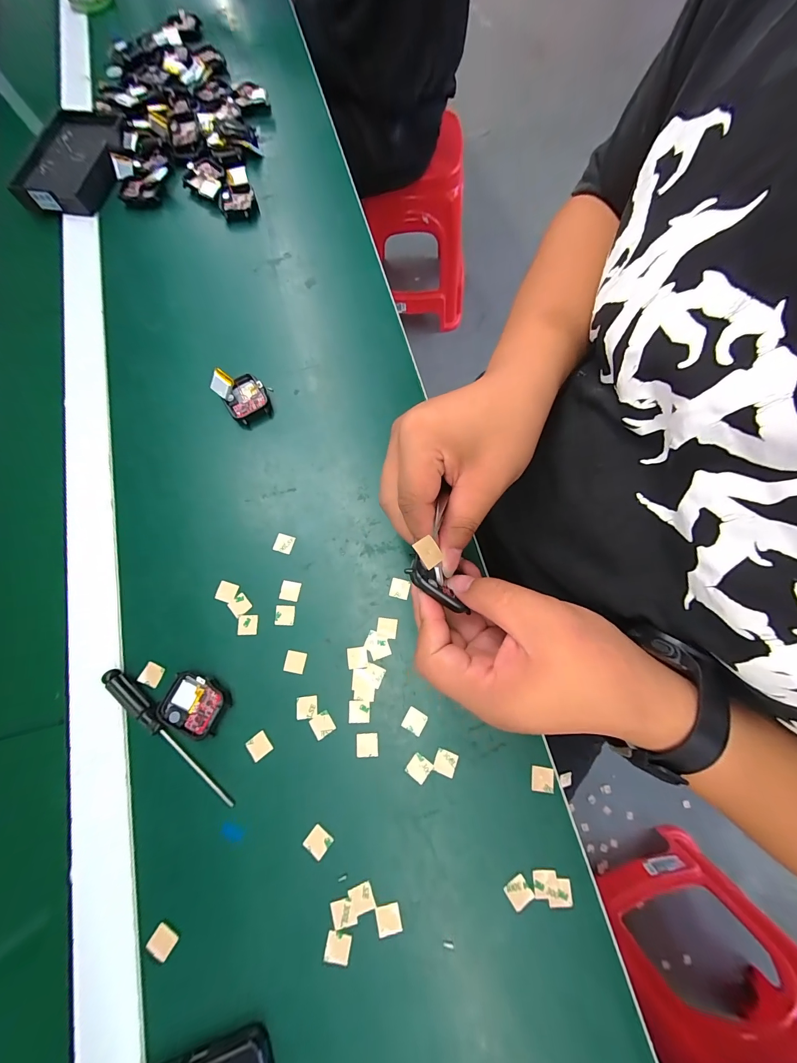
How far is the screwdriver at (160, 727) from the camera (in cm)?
25.3
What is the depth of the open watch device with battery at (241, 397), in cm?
32.5
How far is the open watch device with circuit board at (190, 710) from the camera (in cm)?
26.0
